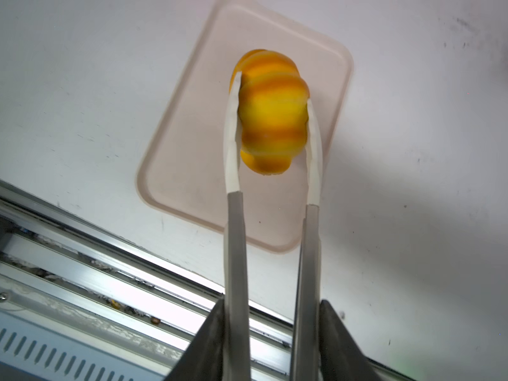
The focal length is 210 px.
In the direction the gripper is pointing, how far off is the glossy yellow roll located at (272,109) (cm)? Tell me briefly. Answer: 7.5cm along the approach axis.
sideways offset the tray located at (187,148) vs gripper
[cm] Tell me briefly. Answer: Maybe 11.0cm left.
Find the left/right offset of the glossy yellow roll located at (272,109) relative to the tips of the gripper. [cm] Tell me briefly. Answer: 0.1cm right, roughly.
Up or down in the image to point at the glossy yellow roll located at (272,109)? Tell me briefly. Answer: Up, in the camera frame.
What's the along-axis gap between the gripper tips and the tray located at (187,148) (cm)? Tell me briefly. Answer: Around 21.2cm forward.
